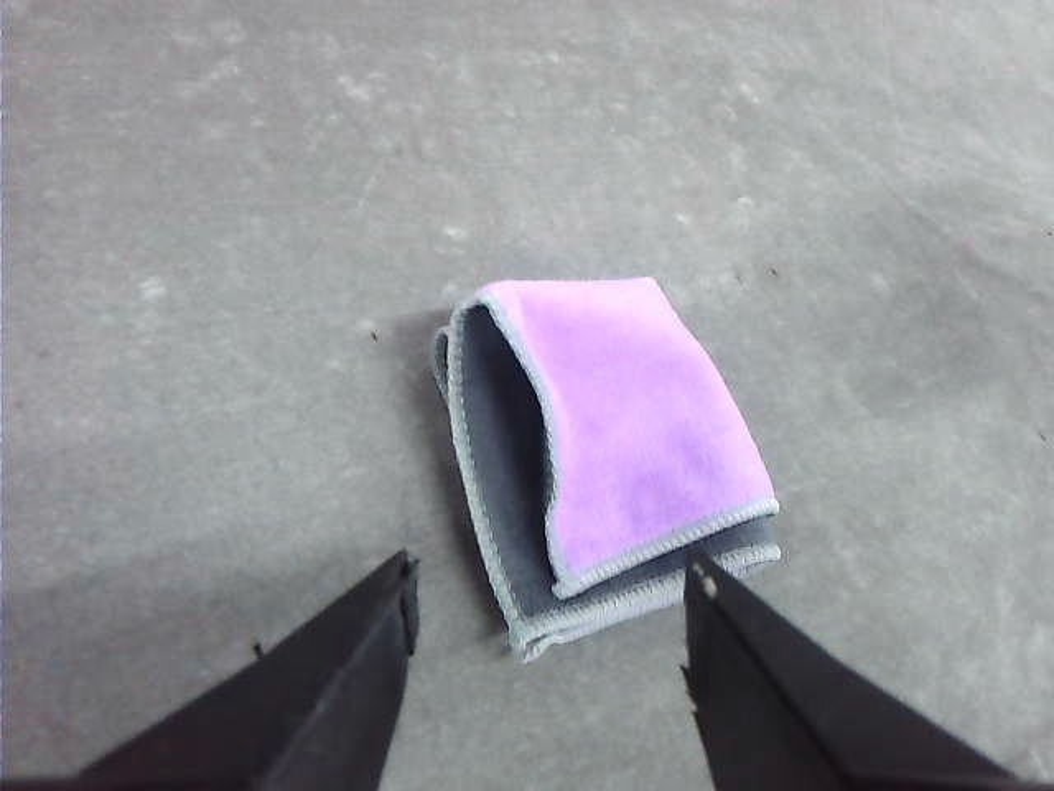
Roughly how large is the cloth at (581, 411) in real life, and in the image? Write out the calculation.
Physical span: about 12.4 cm
Opposite edges: (531, 282), (658, 606)
Span in the image = sqrt((658 - 531)^2 + (606 - 282)^2) = 348 px
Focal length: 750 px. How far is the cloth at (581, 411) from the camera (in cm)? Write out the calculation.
Distance from the camera = focal length * physical span / span in the image = 750 * 12.4 / 348 = 26.7 cm
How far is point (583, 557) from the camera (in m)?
0.234
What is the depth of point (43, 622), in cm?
22.0
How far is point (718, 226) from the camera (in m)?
0.406
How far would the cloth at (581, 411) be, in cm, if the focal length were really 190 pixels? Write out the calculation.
Distance from the camera = focal length * physical span / span in the image = 190 * 12.4 / 348 = 6.8 cm
